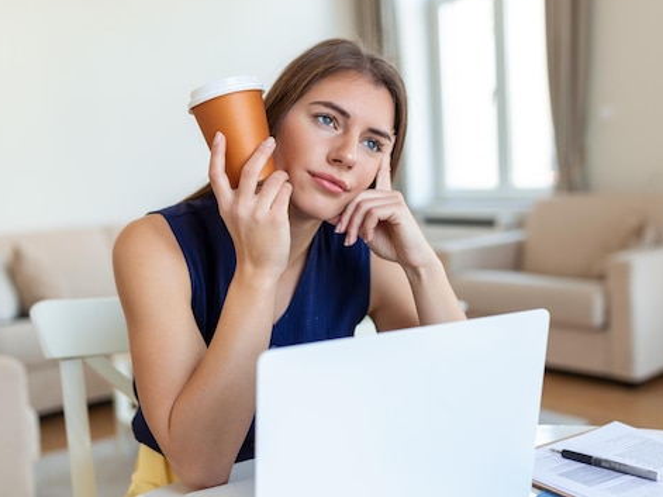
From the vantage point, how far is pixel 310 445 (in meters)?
0.67

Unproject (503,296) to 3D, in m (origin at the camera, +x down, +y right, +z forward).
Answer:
(0.23, 0.84, 3.96)

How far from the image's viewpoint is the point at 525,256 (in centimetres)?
452

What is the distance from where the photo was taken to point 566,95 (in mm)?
4635

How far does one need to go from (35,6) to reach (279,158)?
159 inches

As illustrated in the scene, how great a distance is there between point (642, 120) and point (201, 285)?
3.85 metres

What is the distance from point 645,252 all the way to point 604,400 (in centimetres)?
70

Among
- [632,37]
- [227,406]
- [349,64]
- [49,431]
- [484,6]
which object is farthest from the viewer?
[484,6]

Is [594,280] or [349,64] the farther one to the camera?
[594,280]

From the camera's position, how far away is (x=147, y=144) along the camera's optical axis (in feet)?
16.6

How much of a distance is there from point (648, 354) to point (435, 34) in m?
3.05

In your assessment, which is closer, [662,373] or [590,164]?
[662,373]

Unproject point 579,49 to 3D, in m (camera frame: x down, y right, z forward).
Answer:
(-1.12, 1.40, 4.57)

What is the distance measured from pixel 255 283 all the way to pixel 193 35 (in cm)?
457

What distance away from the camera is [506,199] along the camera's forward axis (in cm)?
542

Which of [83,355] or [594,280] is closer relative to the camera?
[83,355]

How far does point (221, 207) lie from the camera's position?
966 millimetres

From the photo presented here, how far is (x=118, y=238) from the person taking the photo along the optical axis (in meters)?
1.07

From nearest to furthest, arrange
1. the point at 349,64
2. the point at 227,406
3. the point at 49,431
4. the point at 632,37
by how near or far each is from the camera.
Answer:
the point at 227,406, the point at 349,64, the point at 49,431, the point at 632,37

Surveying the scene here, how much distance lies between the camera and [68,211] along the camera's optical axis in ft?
15.6

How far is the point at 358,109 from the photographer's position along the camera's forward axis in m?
1.09

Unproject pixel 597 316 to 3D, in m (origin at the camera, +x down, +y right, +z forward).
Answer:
(0.30, 1.17, 3.57)

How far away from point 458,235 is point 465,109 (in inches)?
37.1
